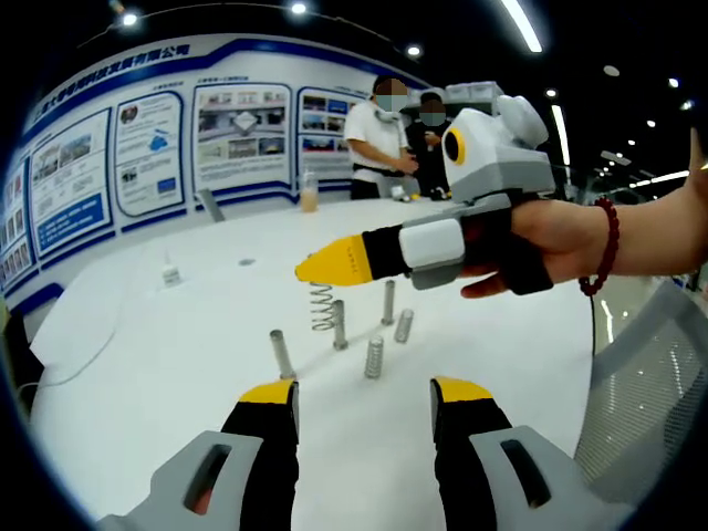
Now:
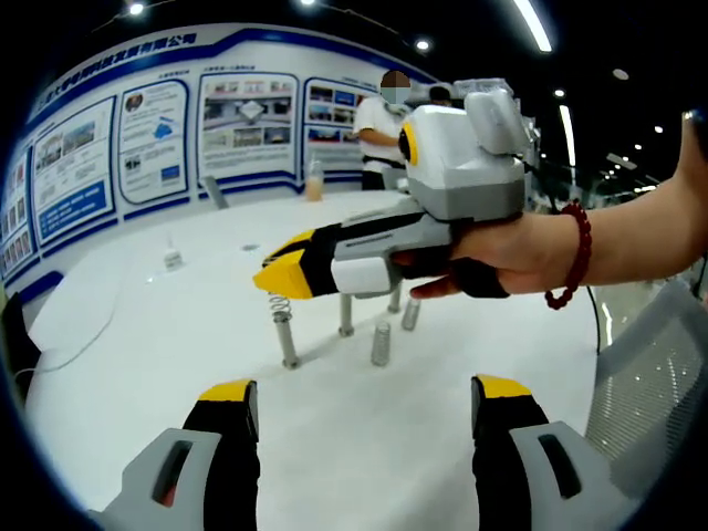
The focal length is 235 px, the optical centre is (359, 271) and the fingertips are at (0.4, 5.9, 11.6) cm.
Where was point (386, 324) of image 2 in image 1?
[379, 338]
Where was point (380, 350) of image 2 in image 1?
[374, 363]
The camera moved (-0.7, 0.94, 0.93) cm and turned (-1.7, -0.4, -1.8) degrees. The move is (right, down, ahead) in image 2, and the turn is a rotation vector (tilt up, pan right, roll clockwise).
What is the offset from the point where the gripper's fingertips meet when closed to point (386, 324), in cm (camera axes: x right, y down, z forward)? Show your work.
Match in image 1: (379, 338)
Lens distortion: small
With the camera's turn undone = (379, 338) rotated by (1.7, 0.4, 1.8) degrees = (378, 331)
Shift in x = 378 − 386 = -8 px, too small to triangulate
Depth by eye ≈ 24.5 cm
Right of the camera ≈ 2.9 cm
Down from the camera ≈ 5.7 cm
Offset = (right, down, depth) − fingertips = (2.9, 5.7, 24.5) − (0.4, 5.9, 11.6) = (2.5, -0.2, 12.9) cm
If I closed now, would that point be between the fingertips? no
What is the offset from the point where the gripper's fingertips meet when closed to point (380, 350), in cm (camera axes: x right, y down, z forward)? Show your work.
Match in image 1: (374, 363)
Lens distortion: small
With the camera's turn undone = (374, 363) rotated by (1.7, 0.4, 1.8) degrees = (373, 356)
Shift in x = 373 − 380 = -7 px, too small to triangulate
Depth by eye ≈ 21.6 cm
Right of the camera ≈ 2.0 cm
Down from the camera ≈ 7.7 cm
Offset = (right, down, depth) − fingertips = (2.0, 7.7, 21.6) − (0.4, 5.9, 11.6) = (1.6, 1.8, 10.0) cm
If I closed now, would that point be between the fingertips? no
